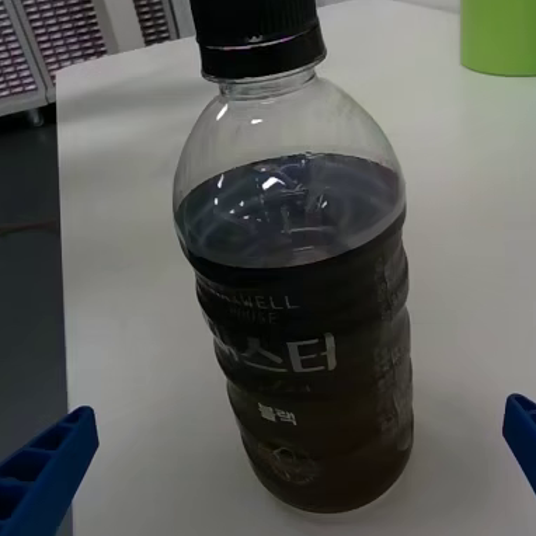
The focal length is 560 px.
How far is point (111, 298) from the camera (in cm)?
34.4
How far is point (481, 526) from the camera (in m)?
0.195
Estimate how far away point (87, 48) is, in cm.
318.5
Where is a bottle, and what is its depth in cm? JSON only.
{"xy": [289, 218], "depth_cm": 14.2}
